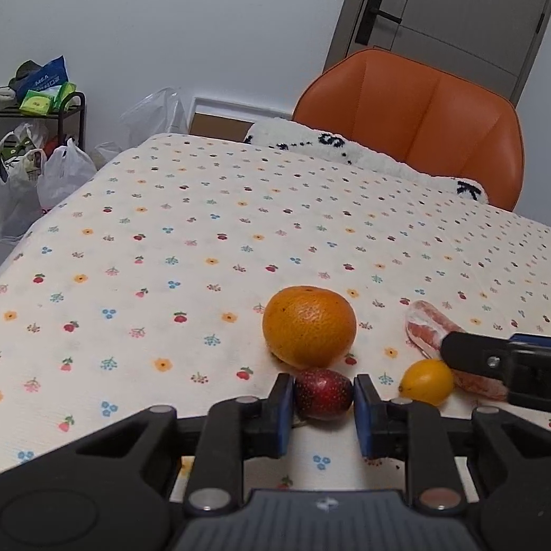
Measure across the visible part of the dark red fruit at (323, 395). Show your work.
Physical span ≈ 2.2 cm
Edges: (323, 368), (323, 422)
Span in the image = 422 − 368 = 54 px
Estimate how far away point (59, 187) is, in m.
1.066
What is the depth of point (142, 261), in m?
0.214
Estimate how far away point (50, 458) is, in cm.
6.0
